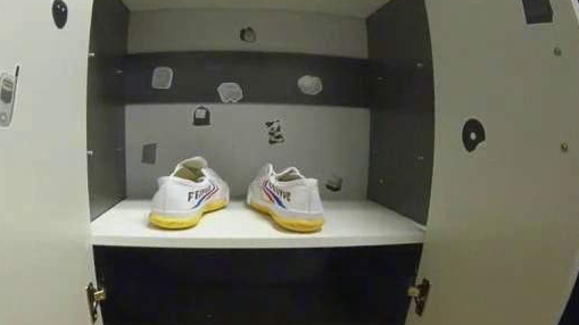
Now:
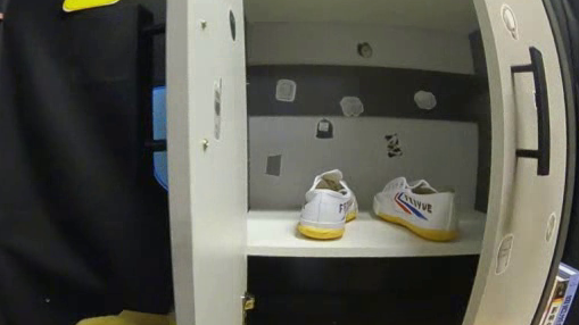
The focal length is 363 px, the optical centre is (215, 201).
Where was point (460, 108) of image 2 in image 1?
[349, 93]
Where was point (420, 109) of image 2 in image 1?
[304, 95]
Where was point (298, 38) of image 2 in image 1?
[180, 24]
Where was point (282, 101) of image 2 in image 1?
[158, 89]
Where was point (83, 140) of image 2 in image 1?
out of view
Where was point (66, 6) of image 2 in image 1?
out of view
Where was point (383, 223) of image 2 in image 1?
[252, 212]
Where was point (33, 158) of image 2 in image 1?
out of view
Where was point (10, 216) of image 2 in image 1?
out of view
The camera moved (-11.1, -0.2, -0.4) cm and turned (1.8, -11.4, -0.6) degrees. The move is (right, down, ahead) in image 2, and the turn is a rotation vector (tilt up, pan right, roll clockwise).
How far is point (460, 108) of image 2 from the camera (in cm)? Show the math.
Match in image 1: (349, 93)
Lens distortion: too large to triangulate
Depth by eye ≈ 61.7 cm
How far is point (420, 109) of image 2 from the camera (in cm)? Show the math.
Match in image 1: (304, 95)
Lens distortion: too large to triangulate
Depth by eye ≈ 64.3 cm
